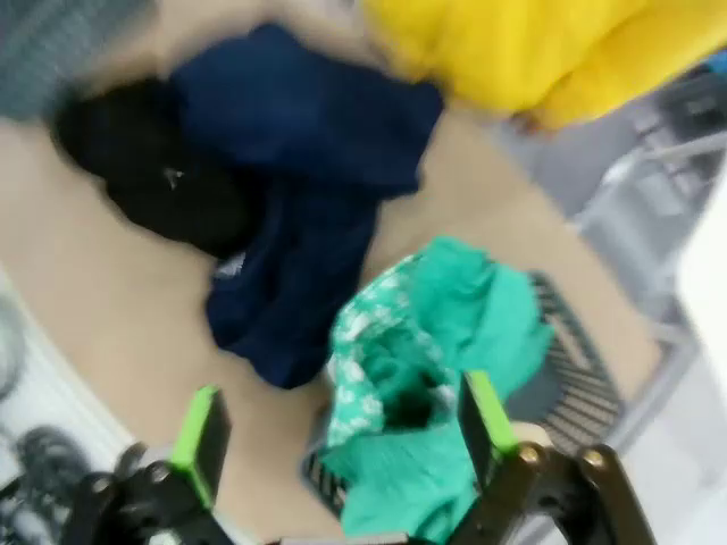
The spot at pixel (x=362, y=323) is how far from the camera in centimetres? 37.0 cm
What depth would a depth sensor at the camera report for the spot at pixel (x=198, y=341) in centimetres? 45.9 cm
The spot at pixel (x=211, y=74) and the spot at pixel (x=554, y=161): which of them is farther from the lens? the spot at pixel (x=554, y=161)
